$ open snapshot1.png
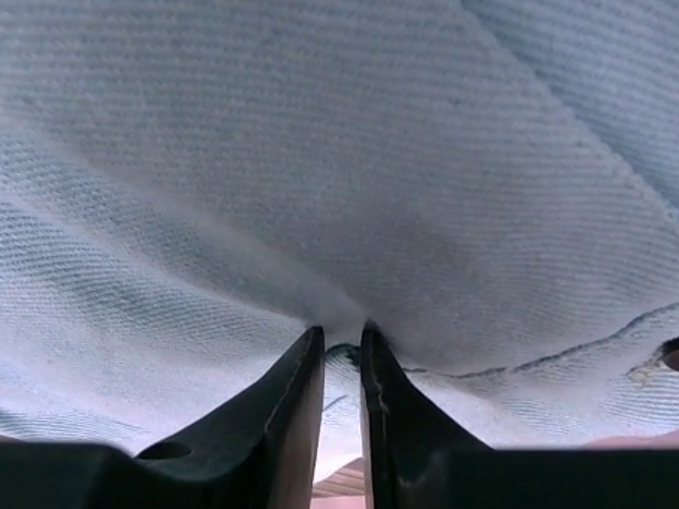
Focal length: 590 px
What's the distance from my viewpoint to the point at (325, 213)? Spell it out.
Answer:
Ten centimetres.
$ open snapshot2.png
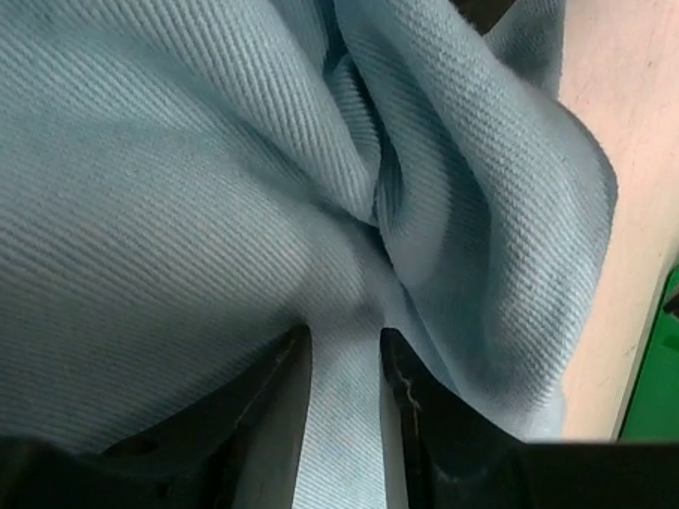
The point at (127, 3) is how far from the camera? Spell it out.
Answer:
Nine centimetres.
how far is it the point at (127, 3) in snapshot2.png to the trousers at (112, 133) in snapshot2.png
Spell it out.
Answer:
Two centimetres.
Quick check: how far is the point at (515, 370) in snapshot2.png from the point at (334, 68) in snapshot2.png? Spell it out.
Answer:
Eight centimetres.
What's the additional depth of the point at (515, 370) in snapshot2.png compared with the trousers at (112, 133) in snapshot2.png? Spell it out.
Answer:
Three centimetres.
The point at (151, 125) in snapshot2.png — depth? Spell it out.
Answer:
Eleven centimetres.
